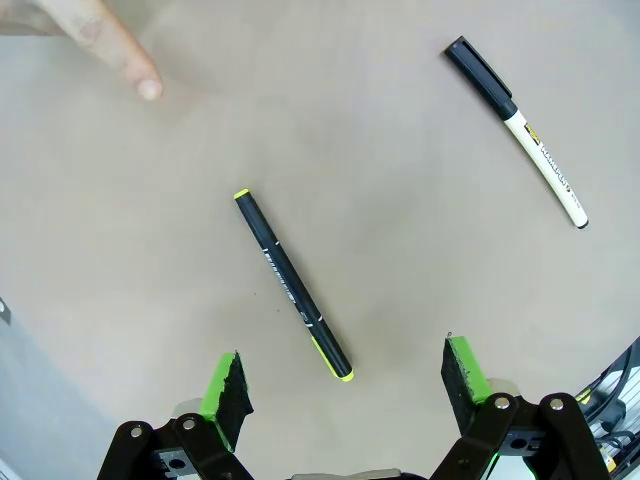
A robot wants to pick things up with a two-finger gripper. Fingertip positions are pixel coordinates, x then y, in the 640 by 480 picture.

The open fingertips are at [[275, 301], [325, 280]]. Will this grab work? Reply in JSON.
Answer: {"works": true}

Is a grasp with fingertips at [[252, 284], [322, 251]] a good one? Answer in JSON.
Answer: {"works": true}

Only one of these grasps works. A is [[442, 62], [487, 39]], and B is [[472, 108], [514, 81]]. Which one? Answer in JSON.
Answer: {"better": "B", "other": "off_balance"}

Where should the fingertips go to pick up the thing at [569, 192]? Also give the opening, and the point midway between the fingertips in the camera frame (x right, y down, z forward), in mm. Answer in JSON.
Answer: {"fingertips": [[476, 120], [521, 82]], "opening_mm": 39, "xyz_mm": [102, -79, 175]}

